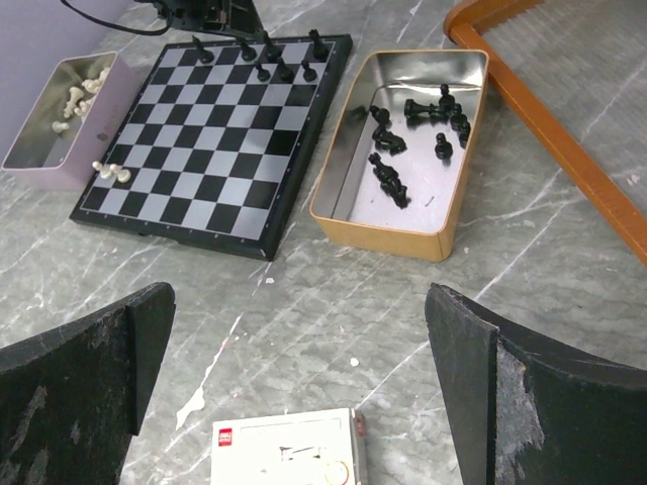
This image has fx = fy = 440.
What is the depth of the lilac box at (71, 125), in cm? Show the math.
Real size ≈ 21.4 cm
Endpoints: (35, 187), (114, 52)
Size in pixels = √((114 - 35)² + (187 - 52)²) = 156 px
Depth = focal length × real size / size in pixels = 440 × 21.4 / 156 = 60.4 cm
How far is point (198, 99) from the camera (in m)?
0.541
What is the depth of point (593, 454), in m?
0.060
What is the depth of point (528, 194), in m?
0.370
